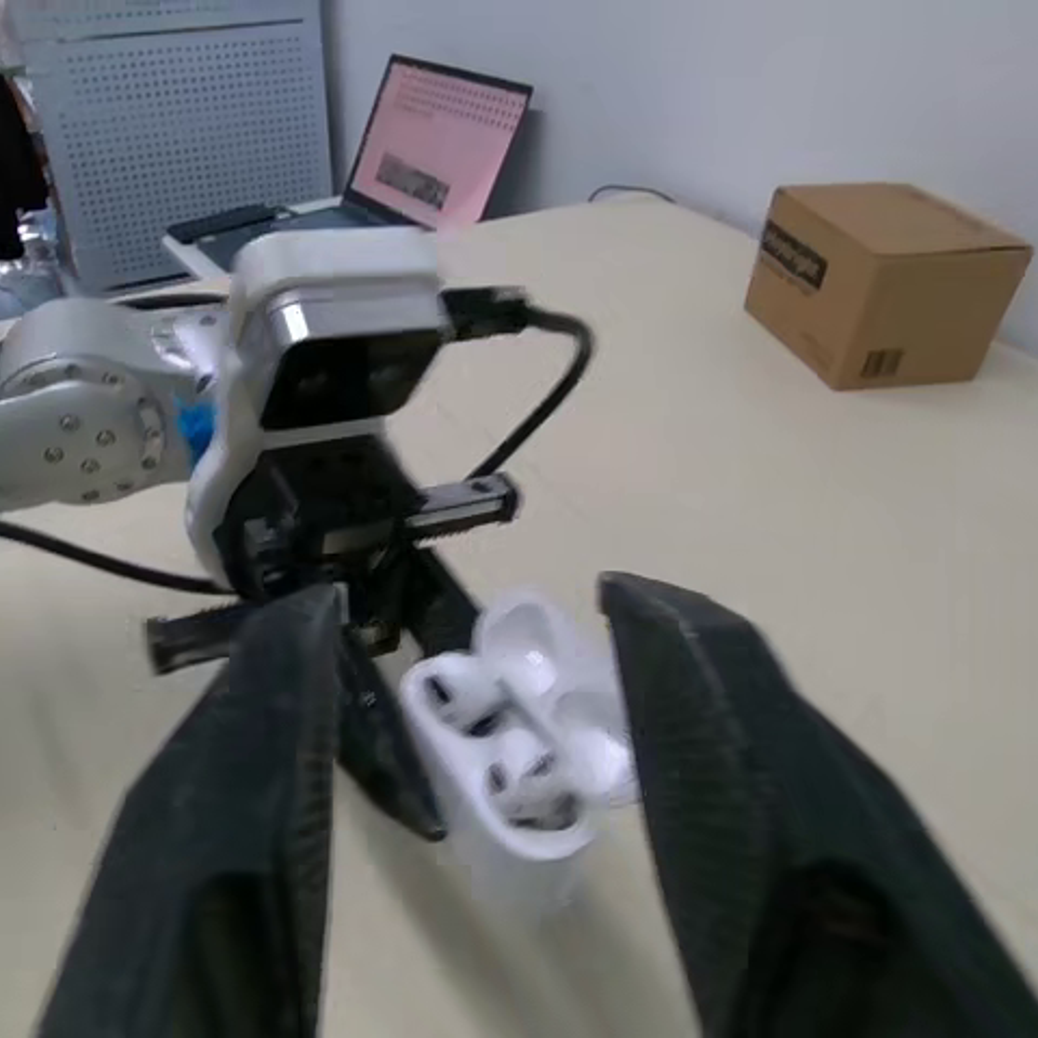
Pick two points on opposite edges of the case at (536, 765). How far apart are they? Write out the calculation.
True size: about 5.6 cm
Endpoints: (480, 616), (577, 873)
Size in the image = sqrt((577 - 480)^2 + (873 - 616)^2) = 275 px
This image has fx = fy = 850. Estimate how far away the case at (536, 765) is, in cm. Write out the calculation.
Distance from the camera = focal length * true size / size in the image = 850 * 5.6 / 275 = 17.3 cm
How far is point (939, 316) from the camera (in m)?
0.527
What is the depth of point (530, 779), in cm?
16.2
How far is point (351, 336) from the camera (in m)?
0.187
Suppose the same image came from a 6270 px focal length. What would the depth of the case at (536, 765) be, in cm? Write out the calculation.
Distance from the camera = focal length * true size / size in the image = 6270 * 5.6 / 275 = 127.7 cm
